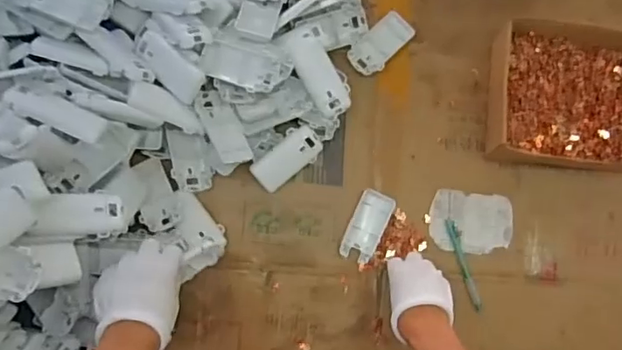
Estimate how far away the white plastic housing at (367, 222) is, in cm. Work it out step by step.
Endpoints: (376, 190), (344, 258)
True size ≈ 10.0 cm
Apparent size = √((376 - 344)² + (258 - 190)²) = 75 px
Focal length ≈ 540 px
Depth = focal length · true size / apparent size = 540 · 10.0 / 75 = 72.0 cm
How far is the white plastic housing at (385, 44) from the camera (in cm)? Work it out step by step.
Endpoints: (405, 19), (355, 71)
True size ≈ 9.8 cm
Apparent size = √((405 - 355)² + (71 - 19)²) = 72 px
Depth = focal length · true size / apparent size = 540 · 9.8 / 72 = 73.5 cm
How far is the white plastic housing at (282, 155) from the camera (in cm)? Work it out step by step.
Endpoints: (258, 183), (316, 133)
True size ≈ 10.0 cm
Apparent size = √((316 - 258)² + (183 - 133)²) = 77 px
Depth = focal length · true size / apparent size = 540 · 10.0 / 77 = 70.1 cm
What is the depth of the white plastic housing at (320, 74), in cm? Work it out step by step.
Endpoints: (293, 31), (343, 114)
True size ≈ 12.4 cm
Apparent size = √((343 - 293)² + (114 - 31)²) = 97 px
Depth = focal length · true size / apparent size = 540 · 12.4 / 97 = 69.0 cm
